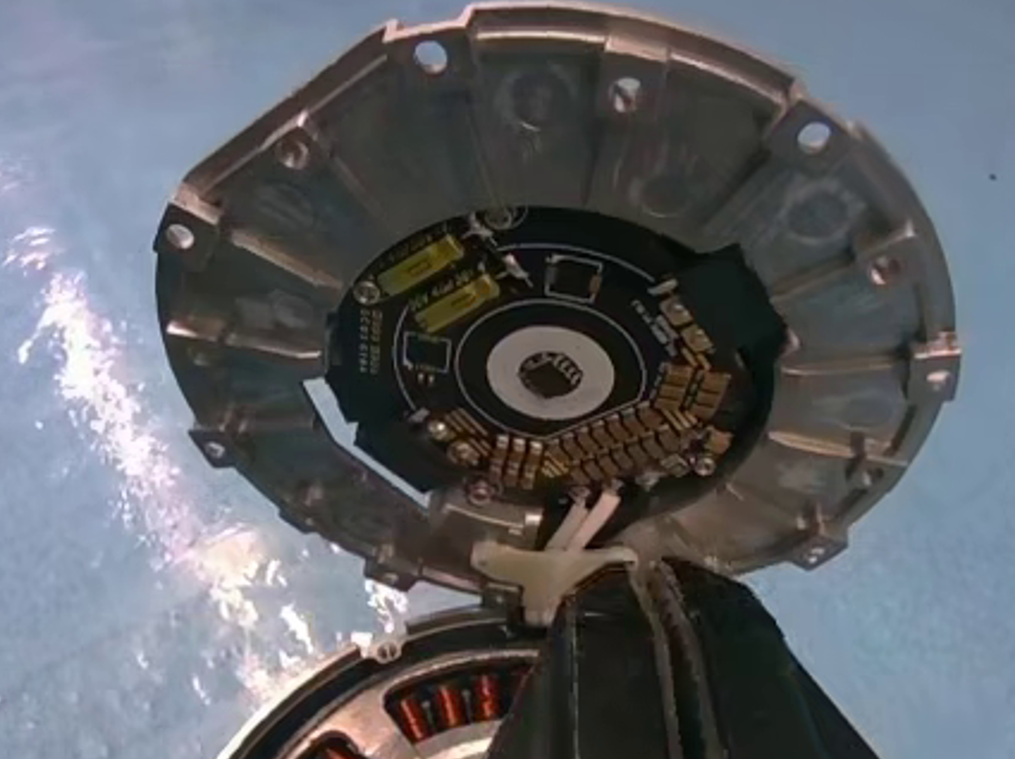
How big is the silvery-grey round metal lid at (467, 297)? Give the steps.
Actual size ~ 8.6 cm
Edge pixels: (162, 317), (943, 266)
Size in the image = sqrt((943 - 162)**2 + (317 - 266)**2) = 783 px
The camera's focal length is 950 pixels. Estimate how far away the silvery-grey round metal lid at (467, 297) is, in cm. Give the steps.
Distance = focal length * actual size / size in the image = 950 * 8.6 / 783 = 10.4 cm
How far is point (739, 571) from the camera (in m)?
0.140
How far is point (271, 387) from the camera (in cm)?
11.9
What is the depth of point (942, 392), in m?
0.108
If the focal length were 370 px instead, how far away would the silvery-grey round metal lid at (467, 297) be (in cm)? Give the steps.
Distance = focal length * actual size / size in the image = 370 * 8.6 / 783 = 4.1 cm
